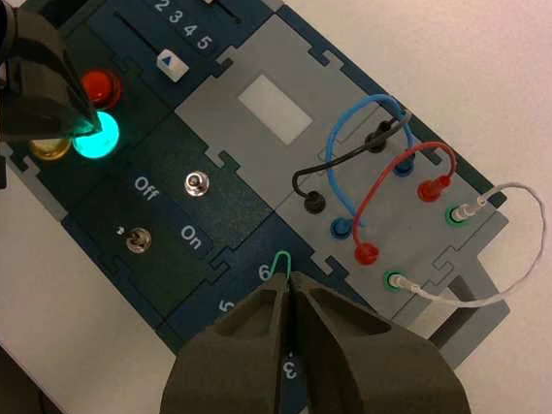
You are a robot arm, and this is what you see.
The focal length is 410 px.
depth of the green button seen at (x=98, y=139)	27.7 cm
farther from viewpoint pixel (x=372, y=347) vs pixel (x=79, y=13)	pixel (x=79, y=13)
measured depth of pixel (x=230, y=156)	27.8 cm
measured depth of pixel (x=192, y=47)	29.1 cm
pixel (x=303, y=200) depth from viewpoint	27.0 cm
pixel (x=264, y=202) camera distance	27.2 cm
